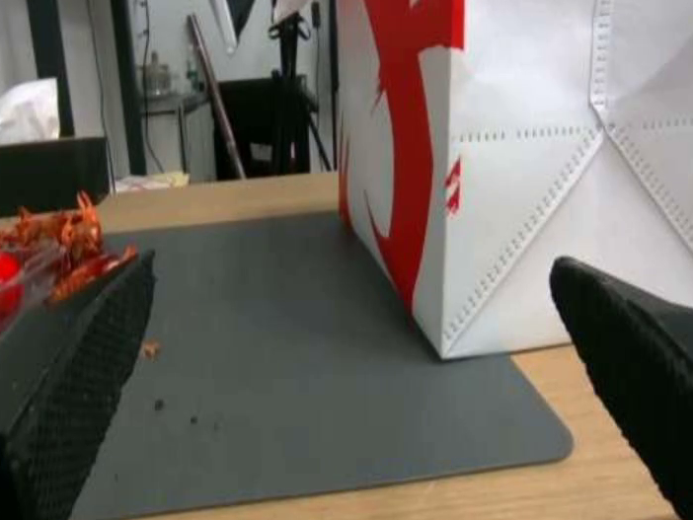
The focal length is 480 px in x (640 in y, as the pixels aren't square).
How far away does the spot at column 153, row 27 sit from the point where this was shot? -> about 2657 millimetres
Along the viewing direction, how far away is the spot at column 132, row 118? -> about 1384 millimetres
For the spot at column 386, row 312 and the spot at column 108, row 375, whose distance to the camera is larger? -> the spot at column 386, row 312
